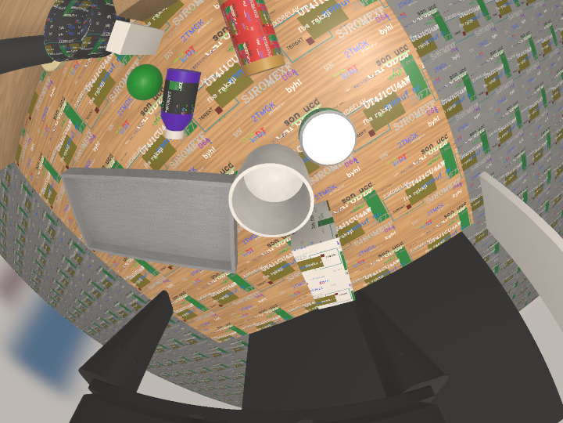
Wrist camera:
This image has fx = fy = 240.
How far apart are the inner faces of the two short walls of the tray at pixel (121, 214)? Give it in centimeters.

37.4 cm

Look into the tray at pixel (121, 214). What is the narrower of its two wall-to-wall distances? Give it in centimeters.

18.8 cm

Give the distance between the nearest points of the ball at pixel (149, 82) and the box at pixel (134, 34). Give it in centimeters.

1.4 cm

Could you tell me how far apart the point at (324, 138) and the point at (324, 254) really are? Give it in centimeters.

16.9 cm

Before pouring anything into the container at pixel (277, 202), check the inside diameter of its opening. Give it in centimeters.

10.6 cm

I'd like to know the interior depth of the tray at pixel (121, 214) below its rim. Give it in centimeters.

2.5 cm

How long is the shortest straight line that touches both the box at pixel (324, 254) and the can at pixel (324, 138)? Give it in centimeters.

7.6 cm

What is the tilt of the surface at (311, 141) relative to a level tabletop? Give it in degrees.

0°

